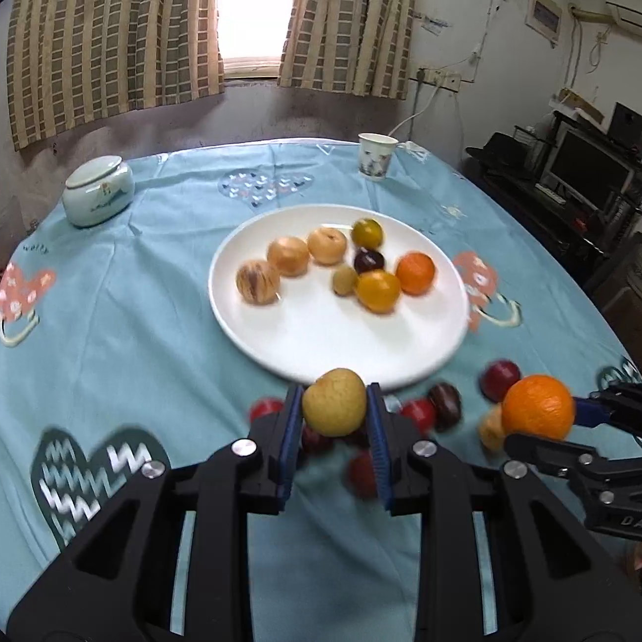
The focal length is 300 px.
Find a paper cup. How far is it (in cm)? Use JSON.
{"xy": [376, 156], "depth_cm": 49.6}
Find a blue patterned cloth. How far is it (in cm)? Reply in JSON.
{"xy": [136, 321], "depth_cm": 25.7}
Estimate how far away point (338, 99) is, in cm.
94.4
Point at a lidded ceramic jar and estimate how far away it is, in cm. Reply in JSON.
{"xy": [97, 190], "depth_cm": 32.8}
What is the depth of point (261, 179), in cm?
49.0
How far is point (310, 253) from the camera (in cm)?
32.3
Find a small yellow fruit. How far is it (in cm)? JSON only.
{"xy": [334, 403], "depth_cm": 11.2}
